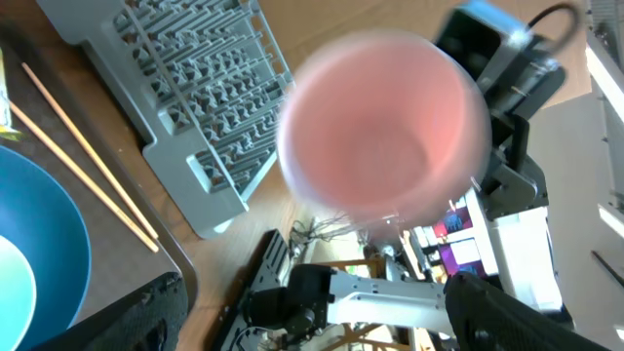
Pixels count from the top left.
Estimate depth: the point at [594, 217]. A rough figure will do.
3544 millimeters
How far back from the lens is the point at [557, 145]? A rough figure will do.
3337 millimeters
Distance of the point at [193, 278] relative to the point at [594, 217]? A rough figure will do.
4562 millimeters
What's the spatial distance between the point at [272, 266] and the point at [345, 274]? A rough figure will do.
202 millimeters
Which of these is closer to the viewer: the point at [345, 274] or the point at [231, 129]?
The point at [345, 274]
